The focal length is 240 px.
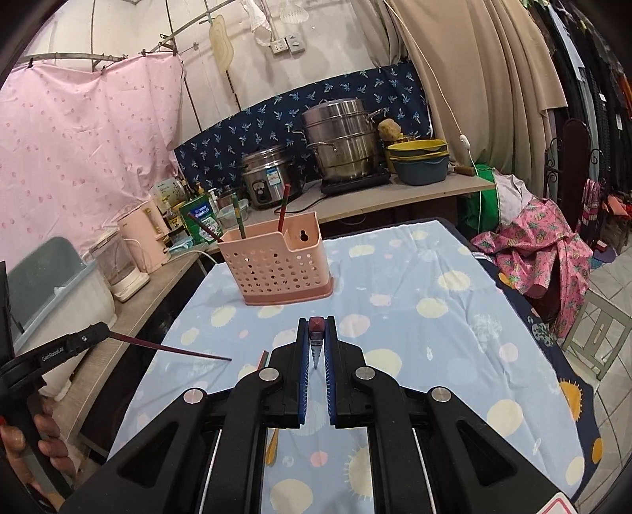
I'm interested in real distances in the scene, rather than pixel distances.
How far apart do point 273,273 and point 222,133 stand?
1.13 m

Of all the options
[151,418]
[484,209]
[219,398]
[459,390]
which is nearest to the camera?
[219,398]

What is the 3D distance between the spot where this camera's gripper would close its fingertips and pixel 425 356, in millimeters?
217

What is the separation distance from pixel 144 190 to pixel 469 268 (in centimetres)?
140.5

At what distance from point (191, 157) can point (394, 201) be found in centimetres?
120.2

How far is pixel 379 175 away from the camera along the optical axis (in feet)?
2.91

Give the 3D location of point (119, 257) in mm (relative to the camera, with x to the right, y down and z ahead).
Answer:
(-785, -33, 739)

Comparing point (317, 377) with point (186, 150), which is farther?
point (186, 150)

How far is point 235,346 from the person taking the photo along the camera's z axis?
0.39m

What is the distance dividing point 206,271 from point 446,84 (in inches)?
53.94

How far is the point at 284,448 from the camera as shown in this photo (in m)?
0.22

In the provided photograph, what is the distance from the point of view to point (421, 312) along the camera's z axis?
34.1cm

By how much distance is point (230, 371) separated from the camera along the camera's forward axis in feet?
1.13

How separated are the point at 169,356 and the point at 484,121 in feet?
5.00

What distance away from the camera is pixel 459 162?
1.00 m

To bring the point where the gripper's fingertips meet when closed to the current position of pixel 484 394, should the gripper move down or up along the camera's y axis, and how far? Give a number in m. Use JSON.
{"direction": "down", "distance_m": 0.110}

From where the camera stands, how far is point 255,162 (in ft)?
3.21

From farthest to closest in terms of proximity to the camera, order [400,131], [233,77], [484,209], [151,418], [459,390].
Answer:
[233,77]
[400,131]
[484,209]
[151,418]
[459,390]

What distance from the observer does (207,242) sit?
0.85m

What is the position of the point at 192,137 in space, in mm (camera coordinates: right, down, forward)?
(-729, -750, 1156)

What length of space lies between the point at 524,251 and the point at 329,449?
90.2 centimetres

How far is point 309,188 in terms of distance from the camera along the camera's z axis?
121.8cm

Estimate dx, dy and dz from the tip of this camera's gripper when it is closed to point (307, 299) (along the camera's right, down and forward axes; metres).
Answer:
(-0.019, 0.026, 0.324)

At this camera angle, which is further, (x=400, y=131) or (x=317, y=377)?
(x=400, y=131)

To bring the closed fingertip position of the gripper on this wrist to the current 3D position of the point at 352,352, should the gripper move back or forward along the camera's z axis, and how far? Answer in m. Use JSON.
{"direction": "back", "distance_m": 0.041}

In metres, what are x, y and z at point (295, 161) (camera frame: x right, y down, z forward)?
(-0.120, -0.569, 1.252)
